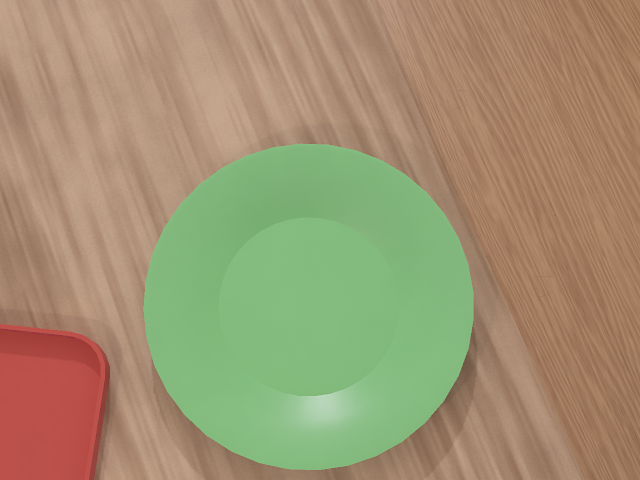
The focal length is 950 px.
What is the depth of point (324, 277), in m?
0.485
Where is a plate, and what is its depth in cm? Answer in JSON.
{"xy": [308, 306], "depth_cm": 48.2}
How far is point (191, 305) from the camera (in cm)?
47.5
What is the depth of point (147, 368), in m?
0.478
